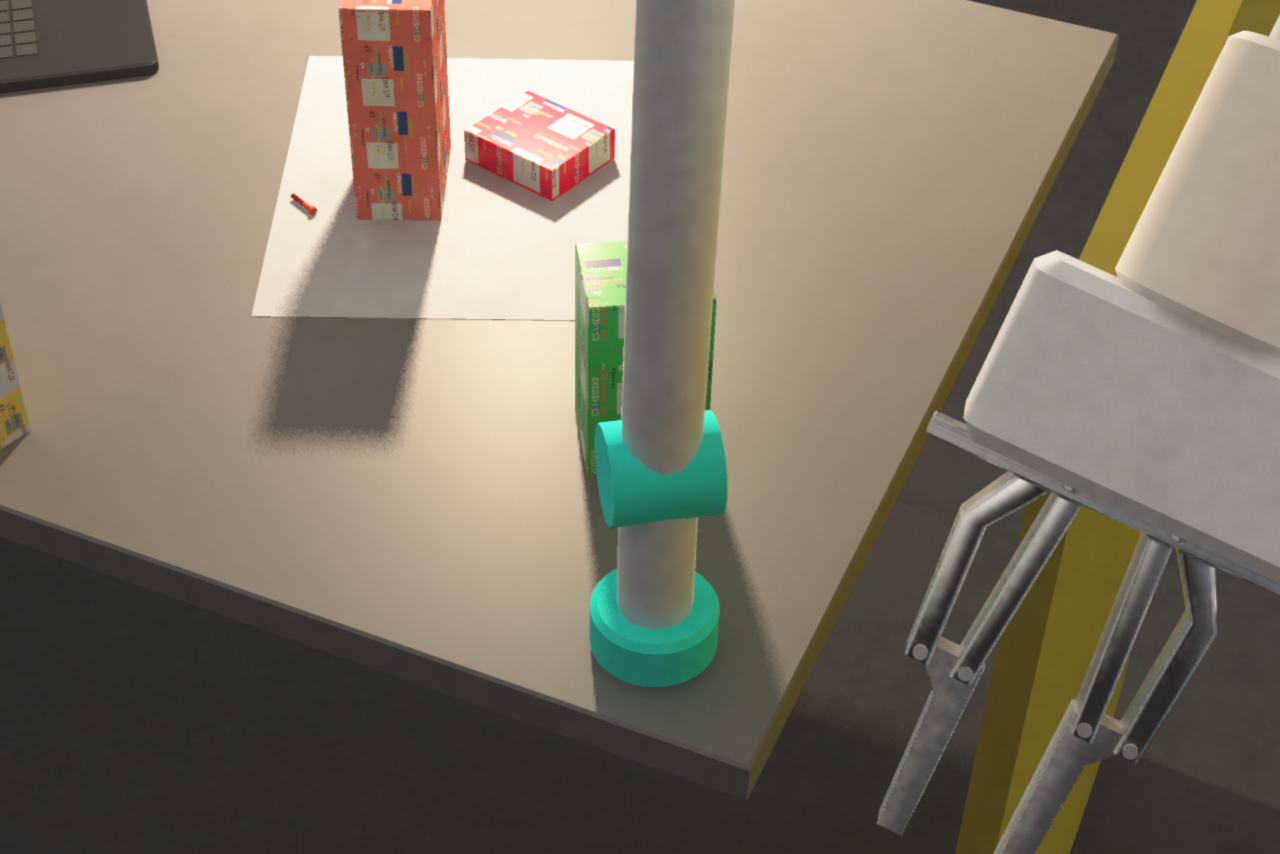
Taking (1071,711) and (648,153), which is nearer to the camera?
(1071,711)

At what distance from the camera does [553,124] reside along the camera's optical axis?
153.1 centimetres

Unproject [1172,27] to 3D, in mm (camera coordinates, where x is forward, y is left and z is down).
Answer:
(3439, -907, -680)

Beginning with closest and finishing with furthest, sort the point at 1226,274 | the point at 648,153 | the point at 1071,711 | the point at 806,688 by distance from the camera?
the point at 1226,274, the point at 1071,711, the point at 648,153, the point at 806,688

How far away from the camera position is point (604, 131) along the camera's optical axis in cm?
152.5

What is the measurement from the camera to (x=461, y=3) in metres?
1.721

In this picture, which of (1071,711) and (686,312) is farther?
(686,312)

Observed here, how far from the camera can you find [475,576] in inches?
47.57

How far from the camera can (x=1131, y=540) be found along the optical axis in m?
1.464

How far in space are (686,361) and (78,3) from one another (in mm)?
900

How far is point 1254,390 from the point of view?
573 mm

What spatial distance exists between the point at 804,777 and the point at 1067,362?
1670mm

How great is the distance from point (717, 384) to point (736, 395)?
1.7 centimetres

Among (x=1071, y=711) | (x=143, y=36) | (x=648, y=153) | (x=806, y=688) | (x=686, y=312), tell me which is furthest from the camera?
(x=806, y=688)

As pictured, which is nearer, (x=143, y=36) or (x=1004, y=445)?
(x=1004, y=445)

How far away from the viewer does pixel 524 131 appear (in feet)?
4.996

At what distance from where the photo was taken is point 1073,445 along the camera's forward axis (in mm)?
585

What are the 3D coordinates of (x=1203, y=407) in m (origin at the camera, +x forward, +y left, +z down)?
(0.576, -0.161, -0.006)

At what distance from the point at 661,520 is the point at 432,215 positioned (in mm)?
480

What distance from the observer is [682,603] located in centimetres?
112.7

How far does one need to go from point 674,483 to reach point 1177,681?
47.3cm

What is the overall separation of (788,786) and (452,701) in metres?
0.389

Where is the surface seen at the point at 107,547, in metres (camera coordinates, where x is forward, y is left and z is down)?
(1.224, 0.323, 0.073)
